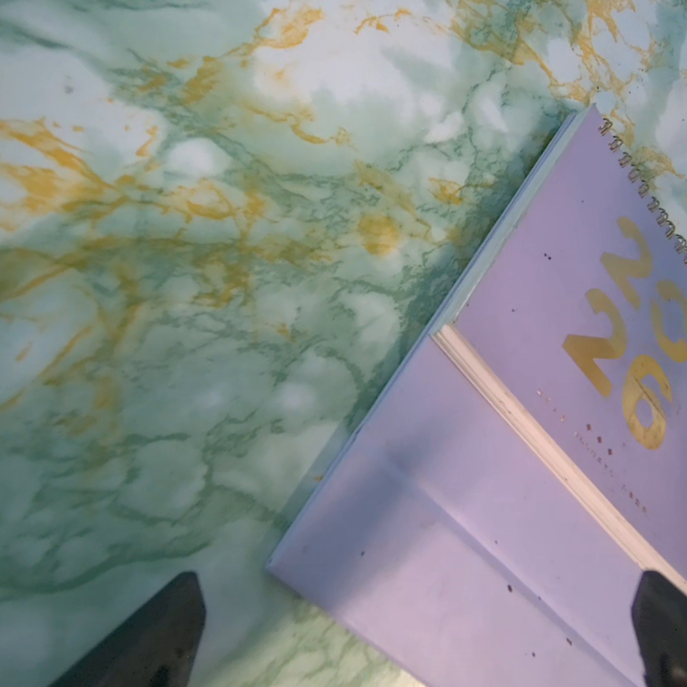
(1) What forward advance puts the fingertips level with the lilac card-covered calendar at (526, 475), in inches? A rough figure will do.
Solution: Looks like 2 in.
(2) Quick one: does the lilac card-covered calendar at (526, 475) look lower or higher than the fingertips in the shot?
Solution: In the shot, the lilac card-covered calendar at (526, 475) appears higher than the fingertips.
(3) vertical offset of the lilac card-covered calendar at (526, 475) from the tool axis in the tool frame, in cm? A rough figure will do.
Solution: It's 2 cm down in the gripper's frame.
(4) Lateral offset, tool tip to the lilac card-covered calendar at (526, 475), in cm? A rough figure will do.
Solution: 4 cm to the right.
